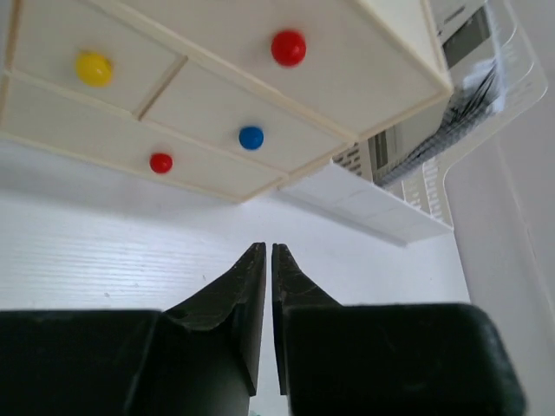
Question: Suppose the right side of the image were blacked out. Would the part of the cream drawer box at x=39, y=117 be hidden?
Answer: no

Question: Where would you grab the cream drawer box at x=39, y=117, its left or right side, to pull it out toward the nearest side edge of the image?
Answer: left

